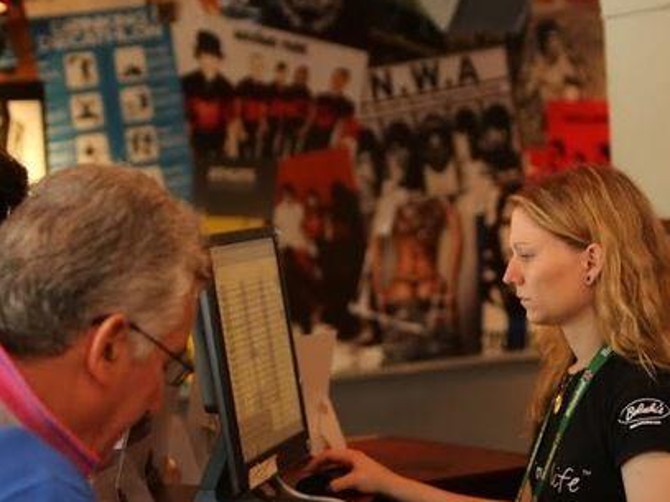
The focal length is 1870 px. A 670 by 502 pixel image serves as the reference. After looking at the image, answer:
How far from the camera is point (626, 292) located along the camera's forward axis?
2903 mm

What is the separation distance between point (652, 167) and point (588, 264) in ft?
8.74

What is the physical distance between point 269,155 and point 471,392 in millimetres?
1677

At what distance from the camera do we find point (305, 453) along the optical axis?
3713mm

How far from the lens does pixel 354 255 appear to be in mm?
9294

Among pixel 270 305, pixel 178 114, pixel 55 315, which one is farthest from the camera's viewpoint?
pixel 178 114

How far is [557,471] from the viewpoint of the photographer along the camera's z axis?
9.43 feet

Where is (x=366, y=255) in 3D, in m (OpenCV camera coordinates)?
(0.16, 0.02, 9.33)

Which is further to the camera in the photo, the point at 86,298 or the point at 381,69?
the point at 381,69

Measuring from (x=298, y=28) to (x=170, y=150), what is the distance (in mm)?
924

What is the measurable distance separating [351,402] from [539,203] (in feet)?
20.7

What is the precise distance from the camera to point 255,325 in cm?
350

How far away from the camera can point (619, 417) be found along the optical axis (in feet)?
9.09

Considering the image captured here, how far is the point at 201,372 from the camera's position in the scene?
3.27 metres

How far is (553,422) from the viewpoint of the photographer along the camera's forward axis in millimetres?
2936

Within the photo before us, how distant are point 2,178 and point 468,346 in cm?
729

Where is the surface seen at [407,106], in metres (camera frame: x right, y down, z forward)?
(0.37, -0.74, 9.49)

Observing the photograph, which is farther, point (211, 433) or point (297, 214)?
point (297, 214)

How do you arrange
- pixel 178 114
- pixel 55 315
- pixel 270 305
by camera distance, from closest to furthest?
pixel 55 315
pixel 270 305
pixel 178 114

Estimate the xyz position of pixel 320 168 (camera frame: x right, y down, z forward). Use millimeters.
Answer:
(-72, -406, 9218)

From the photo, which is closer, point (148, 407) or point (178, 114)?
point (148, 407)

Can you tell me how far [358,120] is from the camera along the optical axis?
9.34m

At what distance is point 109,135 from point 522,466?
4891 millimetres
